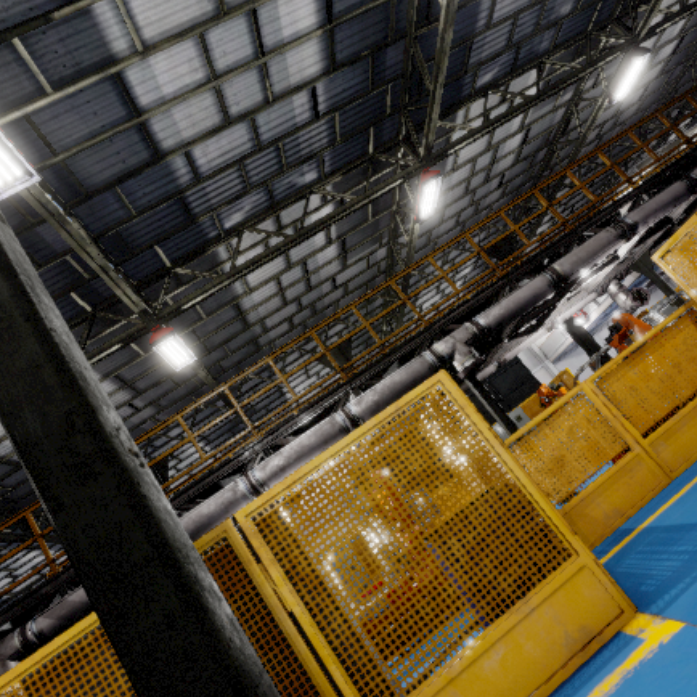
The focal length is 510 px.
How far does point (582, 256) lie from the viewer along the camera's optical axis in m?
10.2

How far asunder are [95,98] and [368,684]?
8.73 meters

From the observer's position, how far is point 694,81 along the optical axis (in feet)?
69.2

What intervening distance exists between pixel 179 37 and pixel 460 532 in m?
8.20

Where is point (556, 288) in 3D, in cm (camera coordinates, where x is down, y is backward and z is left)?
(-118, -1013, -419)

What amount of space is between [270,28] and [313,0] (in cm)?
89

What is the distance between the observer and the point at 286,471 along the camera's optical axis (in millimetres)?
8862

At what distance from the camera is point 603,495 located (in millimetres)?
5686

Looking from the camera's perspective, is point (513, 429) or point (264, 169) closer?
point (513, 429)

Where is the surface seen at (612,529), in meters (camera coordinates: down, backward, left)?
(2.04, -5.54, -2.98)

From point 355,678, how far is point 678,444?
4.73 m

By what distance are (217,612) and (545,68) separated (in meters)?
16.7

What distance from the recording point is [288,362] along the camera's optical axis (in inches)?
834

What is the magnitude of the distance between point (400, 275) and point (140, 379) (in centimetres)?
895

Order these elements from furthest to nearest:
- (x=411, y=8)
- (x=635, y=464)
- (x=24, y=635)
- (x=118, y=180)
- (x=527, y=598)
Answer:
1. (x=411, y=8)
2. (x=118, y=180)
3. (x=24, y=635)
4. (x=635, y=464)
5. (x=527, y=598)

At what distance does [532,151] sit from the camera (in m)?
19.0

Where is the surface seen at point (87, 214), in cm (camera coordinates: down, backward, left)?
(-242, -983, 475)

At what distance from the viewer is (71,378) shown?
9.57ft

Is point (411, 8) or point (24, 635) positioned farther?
point (411, 8)

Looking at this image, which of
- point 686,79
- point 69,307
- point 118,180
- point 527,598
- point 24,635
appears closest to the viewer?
point 527,598

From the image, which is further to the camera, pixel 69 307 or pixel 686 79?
pixel 686 79

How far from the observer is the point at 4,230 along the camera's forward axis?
138 inches

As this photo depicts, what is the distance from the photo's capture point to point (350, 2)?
31.2 ft
